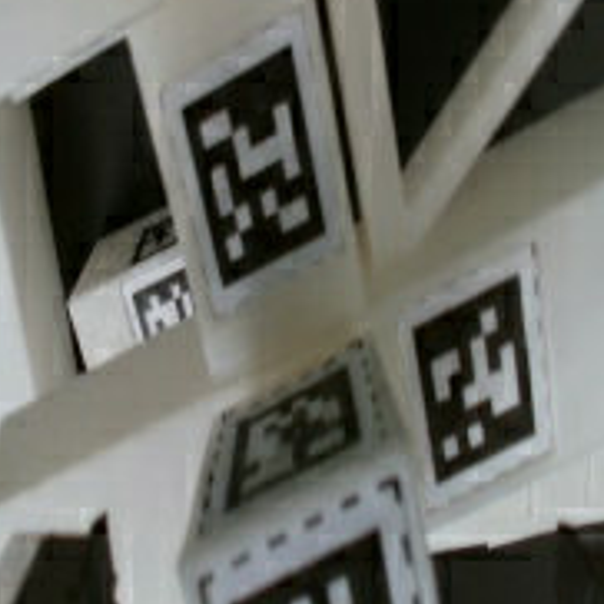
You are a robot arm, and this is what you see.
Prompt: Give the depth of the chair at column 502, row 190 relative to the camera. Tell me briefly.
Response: From the lens, the chair at column 502, row 190 is about 4.4 inches away.

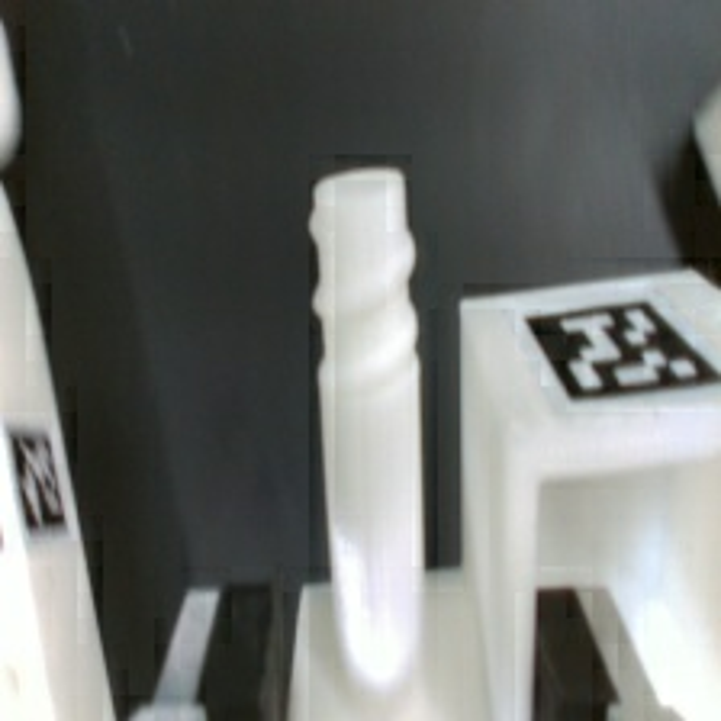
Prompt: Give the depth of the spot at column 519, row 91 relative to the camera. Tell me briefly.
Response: From the lens, the spot at column 519, row 91 is about 7.0 inches away.

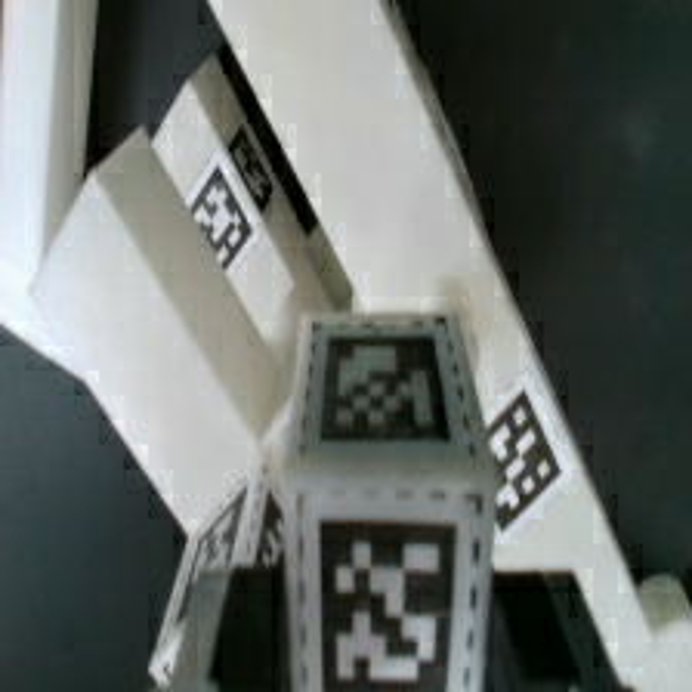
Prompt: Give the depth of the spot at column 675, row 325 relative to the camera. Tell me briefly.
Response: From the lens, the spot at column 675, row 325 is about 8.9 inches away.

